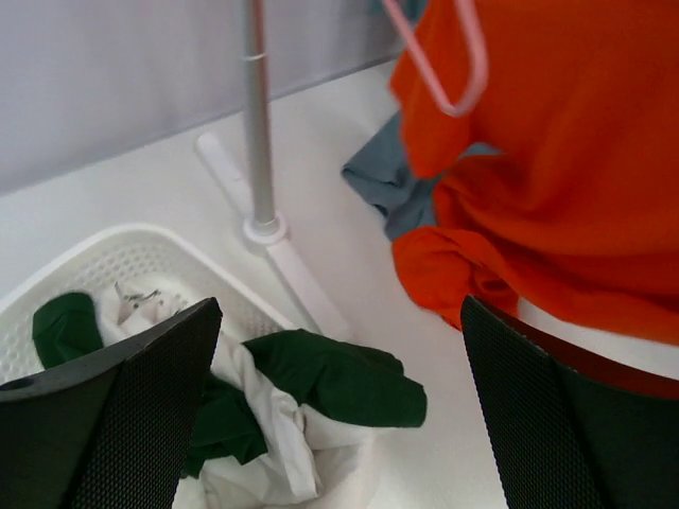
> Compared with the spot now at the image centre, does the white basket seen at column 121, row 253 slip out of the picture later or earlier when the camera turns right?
earlier
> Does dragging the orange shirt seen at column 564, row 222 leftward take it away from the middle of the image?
no
